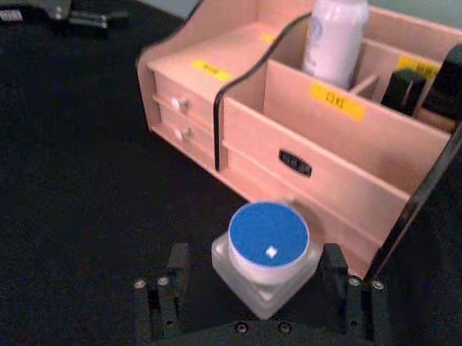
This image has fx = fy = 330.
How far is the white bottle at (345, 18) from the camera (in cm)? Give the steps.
Real span ≈ 4.1 cm
Edges: (313, 11), (365, 23)
Apparent span = √((365 − 313)² + (23 − 11)²) = 53 px
Depth = focal length × real span ÷ apparent span = 330 × 4.1 ÷ 53 = 25.5 cm
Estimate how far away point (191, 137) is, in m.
0.354
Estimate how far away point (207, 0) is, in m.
0.356
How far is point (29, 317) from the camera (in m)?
0.230
